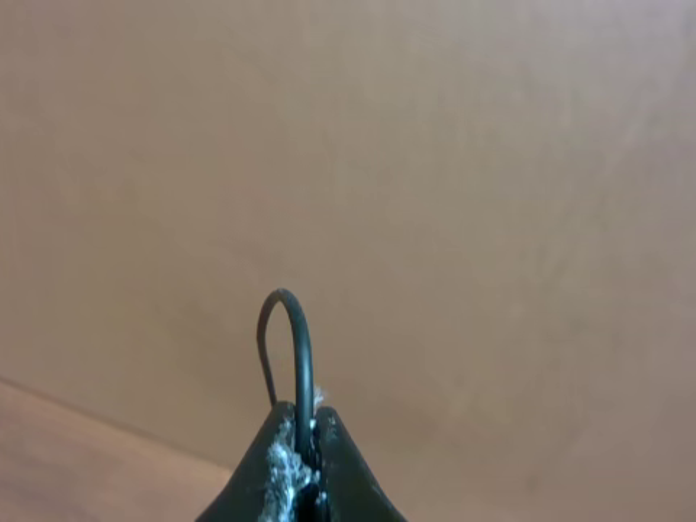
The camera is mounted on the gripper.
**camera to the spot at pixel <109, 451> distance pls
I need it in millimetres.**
674

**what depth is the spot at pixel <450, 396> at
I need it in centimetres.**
57.1

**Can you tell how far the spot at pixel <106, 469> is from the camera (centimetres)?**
65.3

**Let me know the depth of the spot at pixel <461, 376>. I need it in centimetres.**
55.2

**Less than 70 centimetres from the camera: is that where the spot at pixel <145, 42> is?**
yep

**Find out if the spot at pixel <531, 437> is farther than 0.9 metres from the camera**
nope

